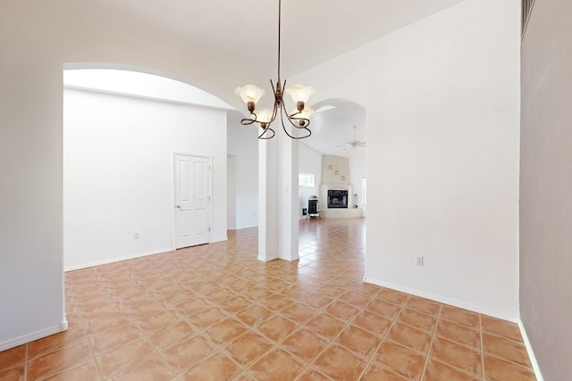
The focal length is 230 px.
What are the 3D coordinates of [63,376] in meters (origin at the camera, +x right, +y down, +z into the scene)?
(-1.48, 1.24, 1.53)

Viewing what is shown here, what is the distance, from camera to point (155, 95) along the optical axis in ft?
14.0

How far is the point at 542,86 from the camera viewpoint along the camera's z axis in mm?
1479

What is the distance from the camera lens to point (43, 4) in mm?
1997

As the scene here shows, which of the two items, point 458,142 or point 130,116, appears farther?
point 130,116

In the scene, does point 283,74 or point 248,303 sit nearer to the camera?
point 248,303

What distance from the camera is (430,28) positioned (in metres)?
2.51

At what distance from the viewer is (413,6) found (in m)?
2.34

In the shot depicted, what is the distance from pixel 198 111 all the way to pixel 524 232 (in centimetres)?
537

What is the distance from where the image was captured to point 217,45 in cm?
294

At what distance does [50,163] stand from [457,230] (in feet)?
12.9

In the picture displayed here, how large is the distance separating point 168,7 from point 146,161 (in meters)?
2.85

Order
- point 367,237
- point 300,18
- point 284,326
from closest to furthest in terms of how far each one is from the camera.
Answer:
point 284,326 → point 300,18 → point 367,237

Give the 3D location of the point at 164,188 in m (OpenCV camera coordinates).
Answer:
(-2.43, -0.04, 4.57)

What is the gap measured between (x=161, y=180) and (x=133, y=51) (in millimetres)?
2529

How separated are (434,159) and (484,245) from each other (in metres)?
0.98

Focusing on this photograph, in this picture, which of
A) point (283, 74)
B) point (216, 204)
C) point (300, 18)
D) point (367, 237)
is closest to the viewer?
point (300, 18)

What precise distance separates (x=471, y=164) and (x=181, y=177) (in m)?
4.71

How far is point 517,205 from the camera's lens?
2104 millimetres

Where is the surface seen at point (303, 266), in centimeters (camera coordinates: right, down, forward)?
(28, 122, 368)

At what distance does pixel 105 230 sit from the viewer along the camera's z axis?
394cm

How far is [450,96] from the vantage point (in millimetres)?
2408
